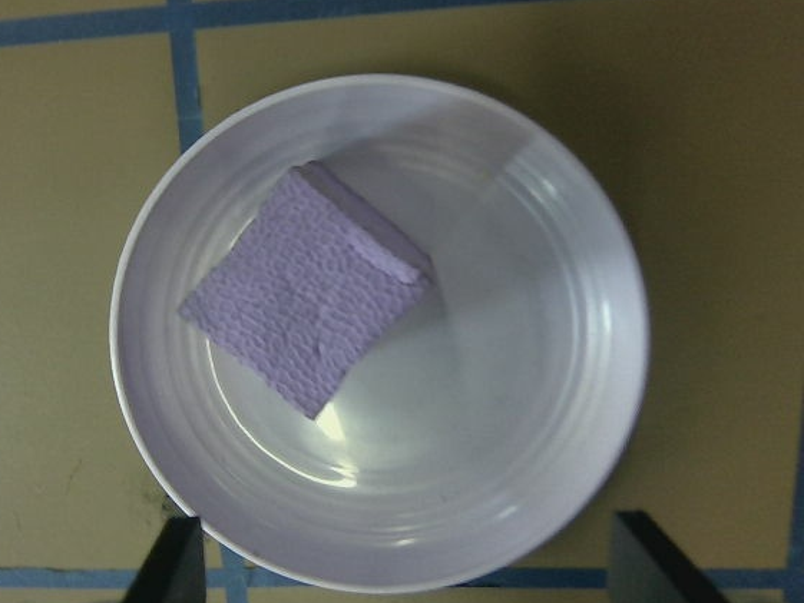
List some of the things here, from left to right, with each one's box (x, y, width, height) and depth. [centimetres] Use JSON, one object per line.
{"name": "white plastic bowl", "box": [110, 74, 538, 519], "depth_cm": 26.7}
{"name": "purple sponge", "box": [179, 162, 254, 258], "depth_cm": 24.3}

